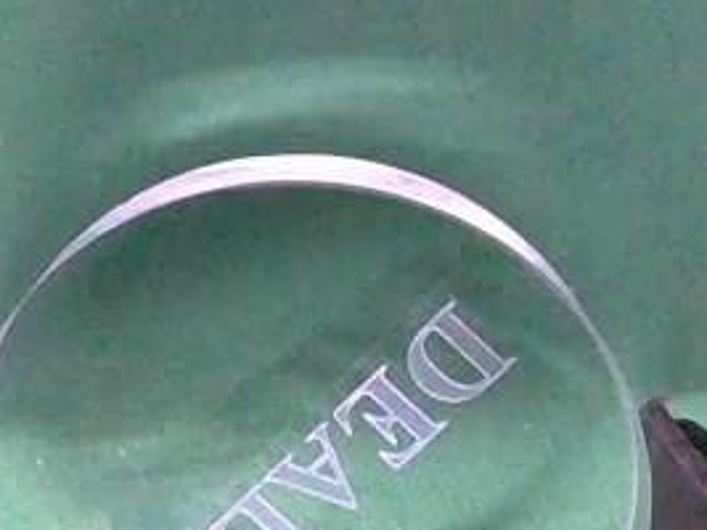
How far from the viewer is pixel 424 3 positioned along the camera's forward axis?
86 millimetres

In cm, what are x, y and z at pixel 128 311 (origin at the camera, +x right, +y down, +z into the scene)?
(-2.0, 0.4, 9.3)

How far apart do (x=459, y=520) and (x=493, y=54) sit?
43 mm

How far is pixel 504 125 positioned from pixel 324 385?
0.03 m

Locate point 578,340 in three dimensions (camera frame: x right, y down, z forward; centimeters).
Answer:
(2.0, 0.7, 9.8)

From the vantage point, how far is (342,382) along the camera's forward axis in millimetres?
96

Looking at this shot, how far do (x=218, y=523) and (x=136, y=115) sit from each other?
0.04 metres

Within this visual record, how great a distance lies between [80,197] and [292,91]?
0.02 metres

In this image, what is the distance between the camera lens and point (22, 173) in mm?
92

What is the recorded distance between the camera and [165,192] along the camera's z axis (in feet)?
0.30

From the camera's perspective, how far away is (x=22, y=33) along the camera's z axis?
86 mm

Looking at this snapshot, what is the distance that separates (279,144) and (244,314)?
0.051 ft

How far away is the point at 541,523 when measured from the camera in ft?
0.33

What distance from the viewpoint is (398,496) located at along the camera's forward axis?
0.325ft

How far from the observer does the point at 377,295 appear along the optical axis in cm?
9.4

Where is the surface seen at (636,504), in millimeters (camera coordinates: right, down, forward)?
(26, 22, 99)

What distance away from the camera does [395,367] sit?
0.10 meters
